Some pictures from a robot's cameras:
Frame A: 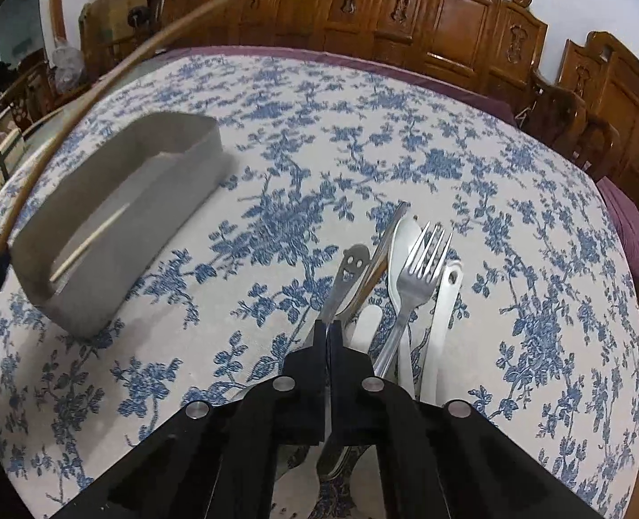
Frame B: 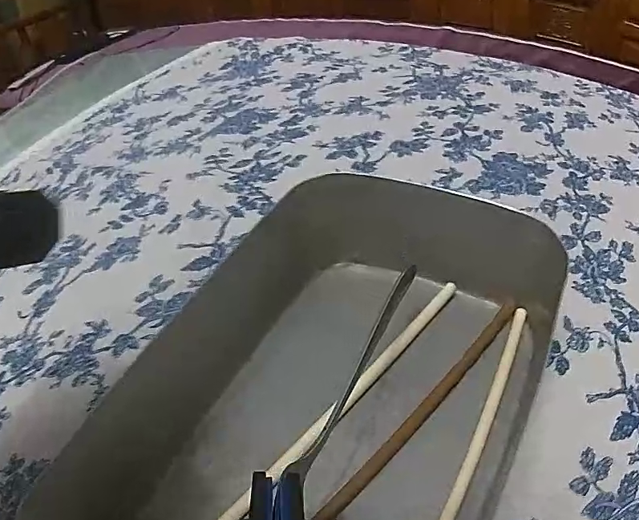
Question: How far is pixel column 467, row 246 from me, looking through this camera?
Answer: The camera is 0.22 metres from pixel column 467, row 246.

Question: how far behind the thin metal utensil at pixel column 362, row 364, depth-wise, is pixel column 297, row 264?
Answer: Depth difference is 0.03 metres.

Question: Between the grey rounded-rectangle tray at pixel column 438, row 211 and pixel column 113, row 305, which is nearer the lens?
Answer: Pretty sure it's the grey rounded-rectangle tray at pixel column 438, row 211.

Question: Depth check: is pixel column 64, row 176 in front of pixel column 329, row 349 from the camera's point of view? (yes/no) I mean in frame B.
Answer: no

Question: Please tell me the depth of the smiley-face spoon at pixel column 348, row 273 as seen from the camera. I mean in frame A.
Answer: About 0.19 metres.

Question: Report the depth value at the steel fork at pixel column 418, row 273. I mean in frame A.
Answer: I'd say 0.19 metres.

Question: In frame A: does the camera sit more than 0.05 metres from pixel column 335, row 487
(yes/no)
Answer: yes

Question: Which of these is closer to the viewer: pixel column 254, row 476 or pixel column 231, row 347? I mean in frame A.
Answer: Pixel column 254, row 476, by the look of it.

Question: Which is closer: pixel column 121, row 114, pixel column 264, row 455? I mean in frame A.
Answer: That would be pixel column 264, row 455.

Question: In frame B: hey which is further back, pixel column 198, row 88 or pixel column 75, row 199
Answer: pixel column 198, row 88

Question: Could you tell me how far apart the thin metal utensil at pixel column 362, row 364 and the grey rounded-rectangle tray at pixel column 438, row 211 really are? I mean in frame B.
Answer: About 0.08 metres apart.

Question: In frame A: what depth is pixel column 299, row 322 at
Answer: 0.17 metres or so.

